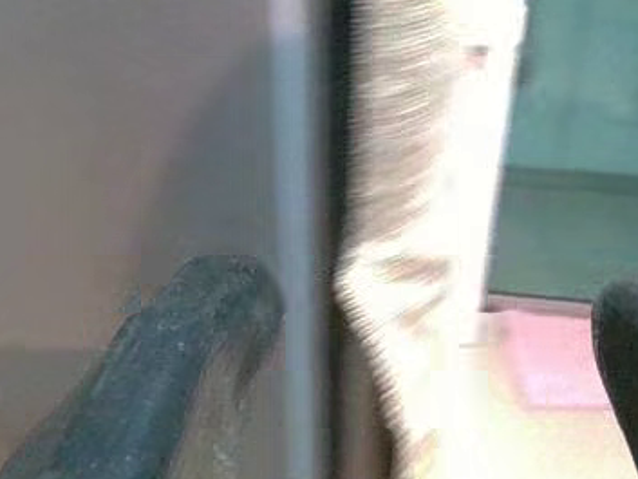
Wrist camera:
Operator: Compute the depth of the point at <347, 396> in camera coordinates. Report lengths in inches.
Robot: 10.5in
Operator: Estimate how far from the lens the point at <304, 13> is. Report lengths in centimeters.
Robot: 19.7cm
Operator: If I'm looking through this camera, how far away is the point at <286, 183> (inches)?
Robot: 8.8in
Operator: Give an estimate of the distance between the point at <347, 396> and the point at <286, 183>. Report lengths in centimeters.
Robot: 8.6cm
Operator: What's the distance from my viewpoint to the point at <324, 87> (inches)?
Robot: 8.1in
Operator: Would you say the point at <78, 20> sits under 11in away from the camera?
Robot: Yes
